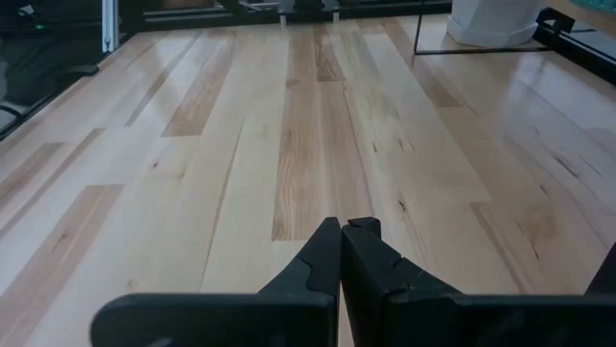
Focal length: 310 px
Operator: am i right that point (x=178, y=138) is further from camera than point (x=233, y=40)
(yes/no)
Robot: No.
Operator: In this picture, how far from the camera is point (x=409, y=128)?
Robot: 33.3 centimetres.
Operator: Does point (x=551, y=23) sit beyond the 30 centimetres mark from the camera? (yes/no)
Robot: Yes.
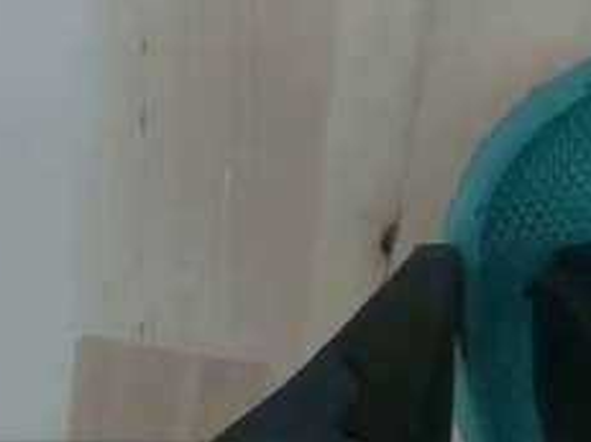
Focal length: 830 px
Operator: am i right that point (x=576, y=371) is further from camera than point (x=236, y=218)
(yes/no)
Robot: No.
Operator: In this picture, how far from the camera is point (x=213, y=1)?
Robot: 15.1 centimetres.
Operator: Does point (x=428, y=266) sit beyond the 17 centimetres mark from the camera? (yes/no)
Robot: No.
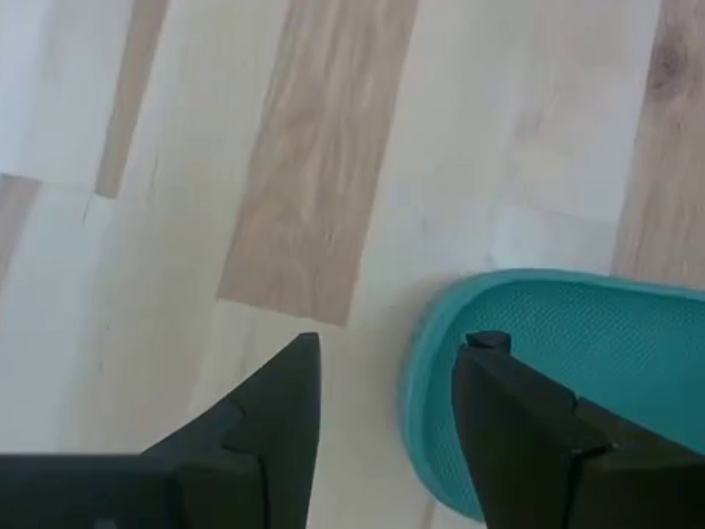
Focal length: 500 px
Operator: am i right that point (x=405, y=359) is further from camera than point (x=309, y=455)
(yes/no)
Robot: Yes.
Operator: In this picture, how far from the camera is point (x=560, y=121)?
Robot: 19.1 centimetres.
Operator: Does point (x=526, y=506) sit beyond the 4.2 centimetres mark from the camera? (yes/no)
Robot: Yes.
